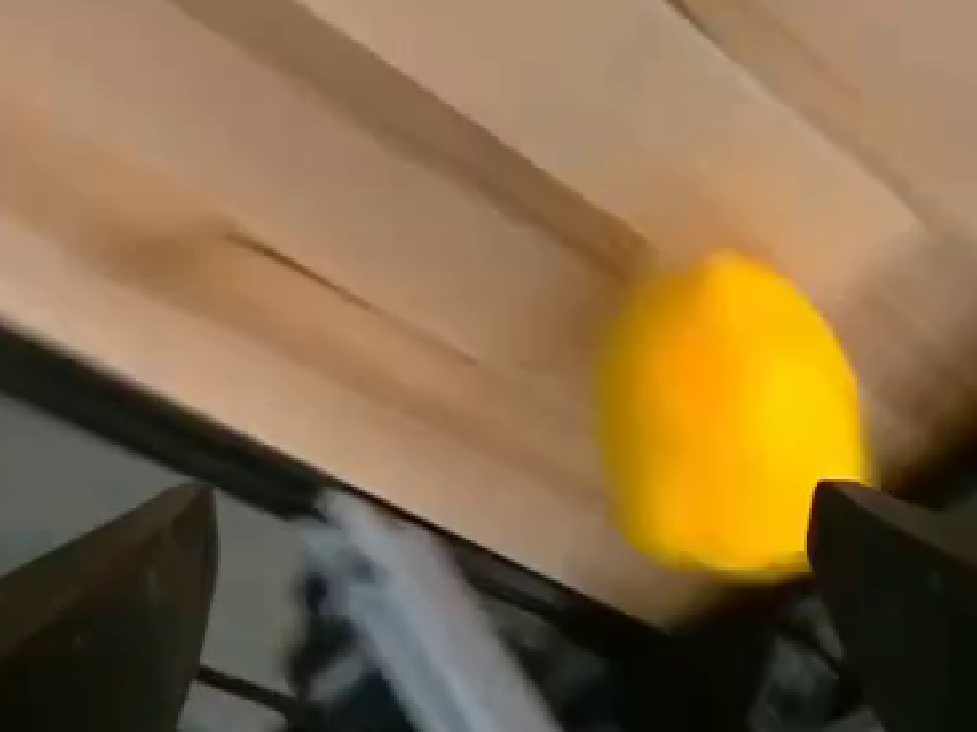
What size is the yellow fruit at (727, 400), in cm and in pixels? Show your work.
Actual size ≈ 6.2 cm
Edge pixels: (707, 261), (753, 577)
Size in the image = √((753 − 707)² + (577 − 261)²) = 319 px
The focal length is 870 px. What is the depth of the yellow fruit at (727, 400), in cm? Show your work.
Depth = focal length × actual size ÷ size in the image = 870 × 6.2 ÷ 319 = 16.9 cm
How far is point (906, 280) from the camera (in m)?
0.19
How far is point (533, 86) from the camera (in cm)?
16.1
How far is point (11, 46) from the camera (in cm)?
15.5
